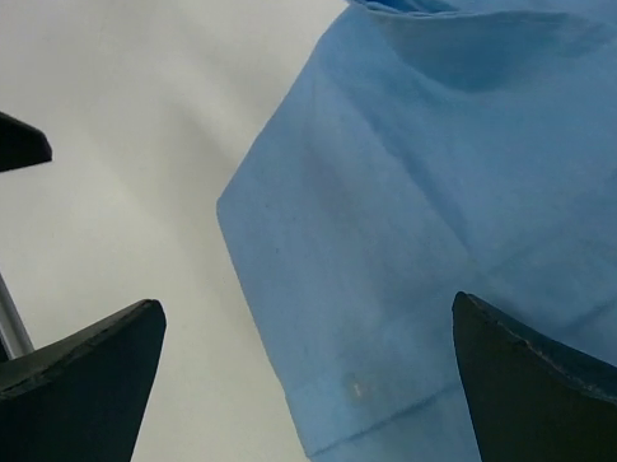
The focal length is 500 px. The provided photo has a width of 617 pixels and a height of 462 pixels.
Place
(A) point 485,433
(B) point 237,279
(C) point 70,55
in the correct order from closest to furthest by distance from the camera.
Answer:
(A) point 485,433 → (B) point 237,279 → (C) point 70,55

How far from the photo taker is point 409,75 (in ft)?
0.71

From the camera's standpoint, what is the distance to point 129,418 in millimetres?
123

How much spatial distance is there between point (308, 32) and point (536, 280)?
6.89 inches

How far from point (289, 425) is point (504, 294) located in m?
0.15

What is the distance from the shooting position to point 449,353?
19.5 centimetres

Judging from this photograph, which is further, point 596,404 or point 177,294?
point 177,294

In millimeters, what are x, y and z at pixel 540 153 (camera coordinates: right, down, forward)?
(85, -29, 183)

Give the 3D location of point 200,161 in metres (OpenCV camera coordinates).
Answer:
(-0.069, -0.045, 0.326)

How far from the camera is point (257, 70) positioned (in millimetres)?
294

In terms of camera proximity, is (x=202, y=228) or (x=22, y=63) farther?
(x=22, y=63)

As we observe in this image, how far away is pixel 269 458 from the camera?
0.960 feet

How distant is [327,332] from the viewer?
237mm

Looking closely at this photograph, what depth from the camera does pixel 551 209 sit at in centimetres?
17.4

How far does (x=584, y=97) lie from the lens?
0.17 metres

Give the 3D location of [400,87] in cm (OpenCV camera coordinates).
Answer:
(4.0, -6.3, 22.1)

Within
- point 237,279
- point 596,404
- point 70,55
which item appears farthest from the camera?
point 70,55

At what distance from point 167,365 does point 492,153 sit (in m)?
0.26

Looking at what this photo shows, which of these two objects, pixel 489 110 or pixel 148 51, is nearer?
pixel 489 110

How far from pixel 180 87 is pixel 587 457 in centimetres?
32.2

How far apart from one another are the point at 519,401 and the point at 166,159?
30.1cm

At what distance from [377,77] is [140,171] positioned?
0.686 feet

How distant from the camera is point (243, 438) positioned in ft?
1.00
